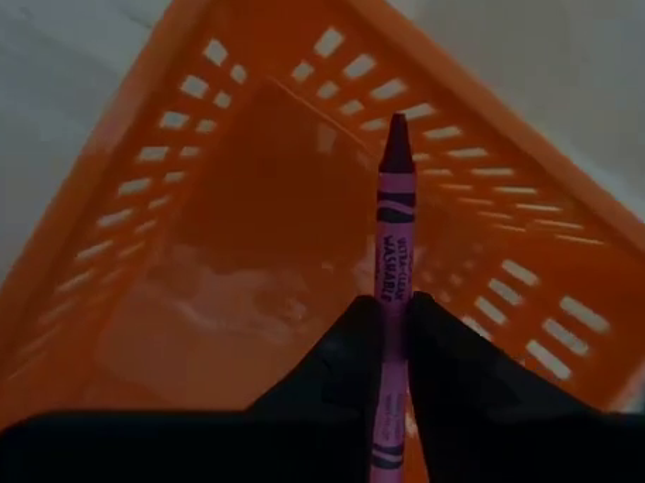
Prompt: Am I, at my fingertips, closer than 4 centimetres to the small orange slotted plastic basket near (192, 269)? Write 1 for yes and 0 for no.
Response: 0

